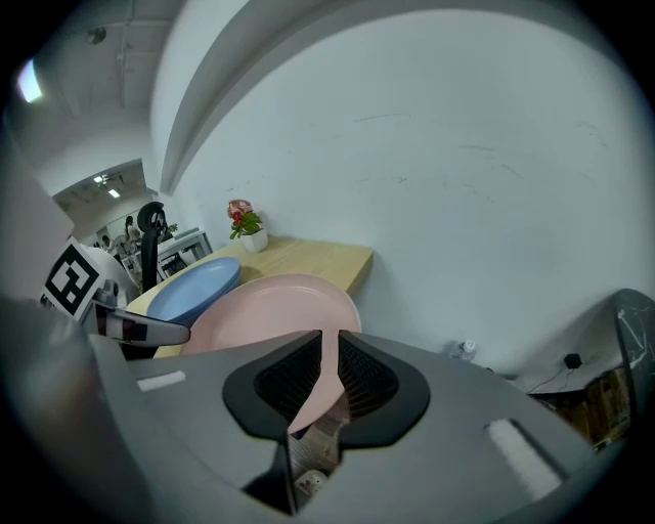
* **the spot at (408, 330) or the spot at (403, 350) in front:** the spot at (403, 350)
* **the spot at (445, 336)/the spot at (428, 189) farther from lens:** the spot at (445, 336)
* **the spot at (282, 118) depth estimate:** 360 mm
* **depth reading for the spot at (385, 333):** 505 mm
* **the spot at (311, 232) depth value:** 494 mm
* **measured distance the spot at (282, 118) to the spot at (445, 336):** 826 mm
